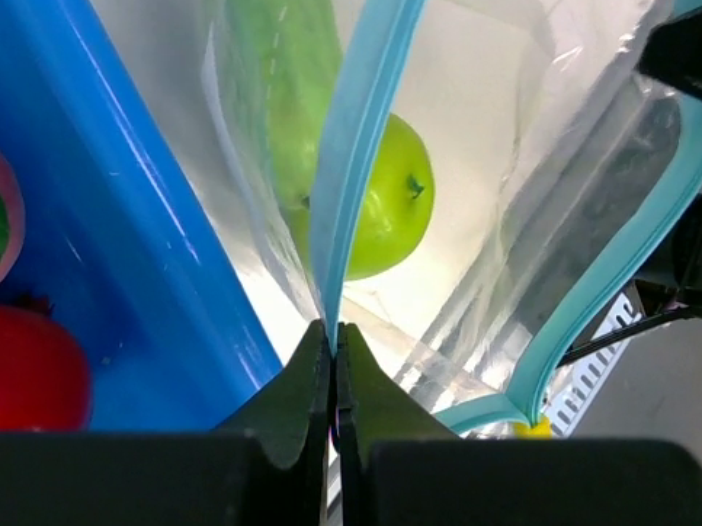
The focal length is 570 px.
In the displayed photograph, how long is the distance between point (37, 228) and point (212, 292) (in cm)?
12.1

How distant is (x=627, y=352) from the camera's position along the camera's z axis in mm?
455

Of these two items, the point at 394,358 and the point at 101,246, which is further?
the point at 394,358

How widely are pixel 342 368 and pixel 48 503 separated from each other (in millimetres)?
78

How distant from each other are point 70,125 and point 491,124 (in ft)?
0.864

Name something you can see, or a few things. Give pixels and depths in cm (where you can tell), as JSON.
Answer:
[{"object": "green apple", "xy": [380, 202], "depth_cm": 25.0}, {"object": "zipper", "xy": [371, 80]}]

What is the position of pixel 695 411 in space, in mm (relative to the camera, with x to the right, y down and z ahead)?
(314, 136, 516)

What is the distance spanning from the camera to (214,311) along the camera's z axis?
0.162 m

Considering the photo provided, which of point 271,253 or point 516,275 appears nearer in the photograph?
point 271,253

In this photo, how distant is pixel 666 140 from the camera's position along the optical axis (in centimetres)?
41.0

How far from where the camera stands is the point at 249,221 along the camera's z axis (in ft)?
0.944

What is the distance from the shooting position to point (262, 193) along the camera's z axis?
267mm

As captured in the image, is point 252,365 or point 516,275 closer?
point 252,365

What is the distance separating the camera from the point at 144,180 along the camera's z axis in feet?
0.477

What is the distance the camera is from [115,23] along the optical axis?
0.798ft

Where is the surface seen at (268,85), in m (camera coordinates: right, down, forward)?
(-0.036, -0.076, 0.242)

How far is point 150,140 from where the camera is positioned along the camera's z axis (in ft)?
0.478

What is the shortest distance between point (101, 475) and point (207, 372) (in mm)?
163
